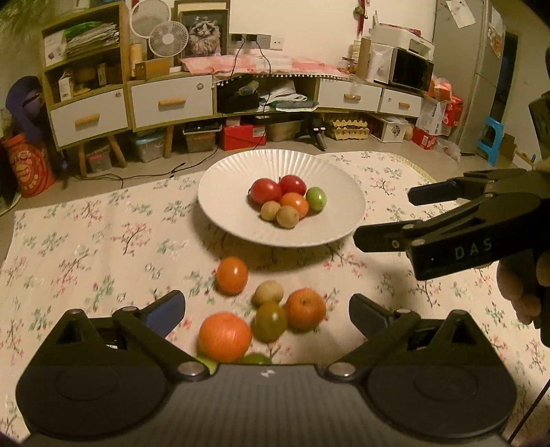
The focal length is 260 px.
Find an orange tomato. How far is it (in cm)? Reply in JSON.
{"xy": [291, 199], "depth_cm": 30.7}
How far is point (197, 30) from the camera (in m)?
0.933
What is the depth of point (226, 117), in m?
1.137
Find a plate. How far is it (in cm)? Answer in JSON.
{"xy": [224, 185], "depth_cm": 32.6}
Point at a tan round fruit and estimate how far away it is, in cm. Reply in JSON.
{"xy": [287, 216], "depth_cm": 28.3}
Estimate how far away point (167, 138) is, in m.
1.064
